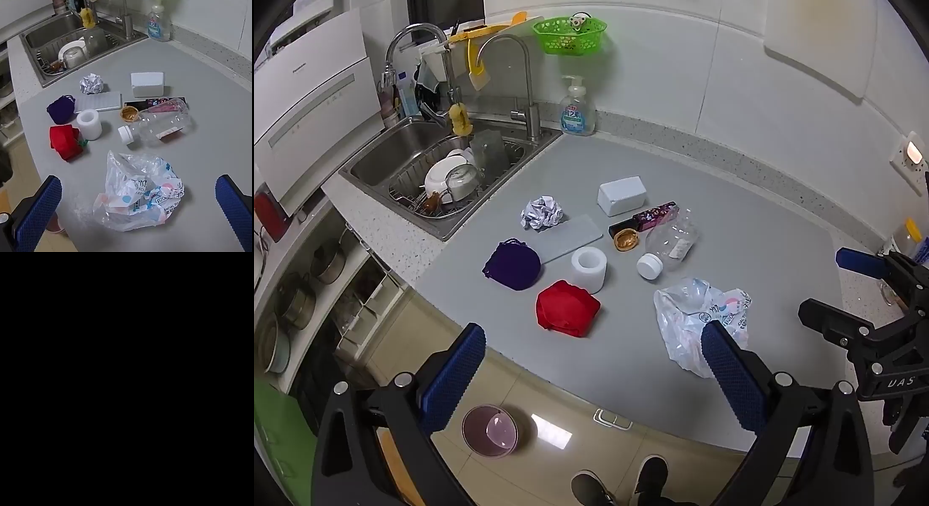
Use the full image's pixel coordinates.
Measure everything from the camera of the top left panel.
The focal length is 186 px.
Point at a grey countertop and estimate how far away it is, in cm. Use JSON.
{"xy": [243, 139], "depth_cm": 32.7}
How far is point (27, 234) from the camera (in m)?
0.06
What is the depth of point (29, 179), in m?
1.19
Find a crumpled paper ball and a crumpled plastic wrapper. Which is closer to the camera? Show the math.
Crumpled paper ball: at (92, 84), depth ≈ 40.3 cm
Crumpled plastic wrapper: at (137, 193), depth ≈ 24.9 cm
Comparison: 24.9 < 40.3
Closer to the camera: crumpled plastic wrapper
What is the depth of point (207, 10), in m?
0.41
